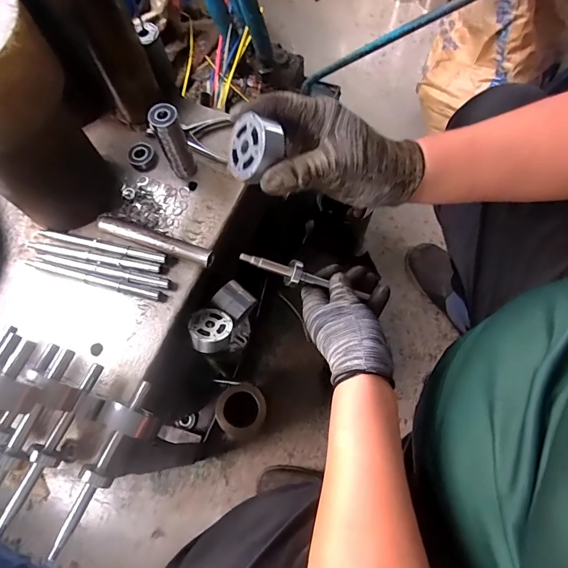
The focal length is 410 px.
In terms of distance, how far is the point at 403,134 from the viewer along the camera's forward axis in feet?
3.547

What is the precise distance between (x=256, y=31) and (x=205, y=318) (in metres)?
0.417

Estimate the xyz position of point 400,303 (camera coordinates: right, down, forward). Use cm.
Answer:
(25.6, 4.3, 89.9)

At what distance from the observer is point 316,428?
32.05 inches

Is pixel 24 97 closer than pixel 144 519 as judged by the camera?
Yes

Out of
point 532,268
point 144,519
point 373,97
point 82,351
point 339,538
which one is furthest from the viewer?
point 373,97

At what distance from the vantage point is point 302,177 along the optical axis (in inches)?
12.89

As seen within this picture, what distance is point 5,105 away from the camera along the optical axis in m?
0.330

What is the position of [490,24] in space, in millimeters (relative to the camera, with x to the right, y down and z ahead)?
(395, -496, 786)

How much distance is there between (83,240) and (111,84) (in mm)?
191

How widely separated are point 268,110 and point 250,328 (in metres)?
0.579

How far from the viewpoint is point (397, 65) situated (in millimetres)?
1150

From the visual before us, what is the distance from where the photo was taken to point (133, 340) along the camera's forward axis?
44.7 centimetres

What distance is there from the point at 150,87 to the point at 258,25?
0.183 m

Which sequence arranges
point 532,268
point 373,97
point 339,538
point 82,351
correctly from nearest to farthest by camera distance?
point 339,538 < point 82,351 < point 532,268 < point 373,97

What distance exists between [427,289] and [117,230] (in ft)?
2.159

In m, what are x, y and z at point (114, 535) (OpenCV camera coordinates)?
(-0.318, 0.471, 0.768)

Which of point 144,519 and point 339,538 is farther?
point 144,519

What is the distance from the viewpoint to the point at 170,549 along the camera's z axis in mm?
753

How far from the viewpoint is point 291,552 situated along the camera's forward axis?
35.5cm

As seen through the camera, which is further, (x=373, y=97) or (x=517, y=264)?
(x=373, y=97)

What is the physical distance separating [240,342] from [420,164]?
586 mm

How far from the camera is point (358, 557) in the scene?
31.0cm
